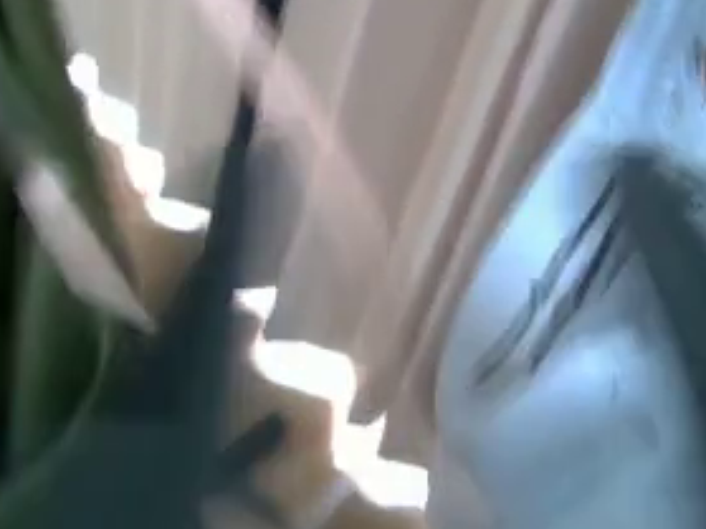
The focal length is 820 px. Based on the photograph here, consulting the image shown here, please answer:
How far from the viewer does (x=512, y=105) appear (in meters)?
0.762

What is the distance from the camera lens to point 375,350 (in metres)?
1.112

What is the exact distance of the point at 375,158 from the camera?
919 mm

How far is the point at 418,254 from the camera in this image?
95.7 cm

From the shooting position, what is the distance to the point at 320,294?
3.599ft

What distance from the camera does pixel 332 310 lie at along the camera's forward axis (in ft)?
3.594
